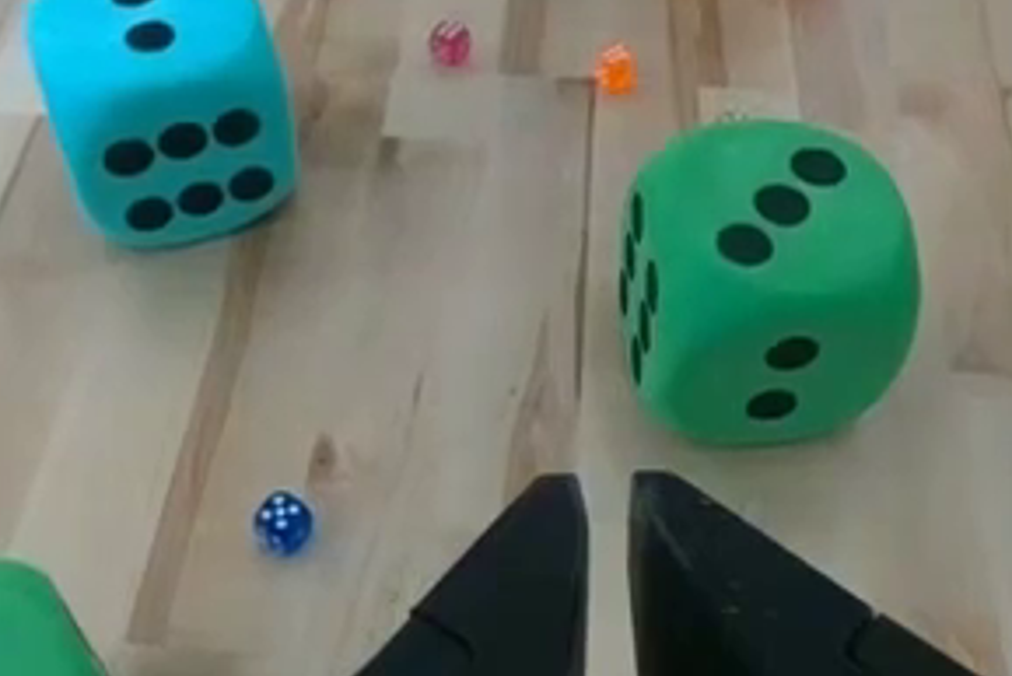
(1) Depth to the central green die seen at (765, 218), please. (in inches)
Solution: About 13.3 in.
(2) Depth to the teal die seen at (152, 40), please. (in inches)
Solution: About 15.2 in.
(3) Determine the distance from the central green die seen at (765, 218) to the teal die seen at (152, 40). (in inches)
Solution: About 8.4 in.
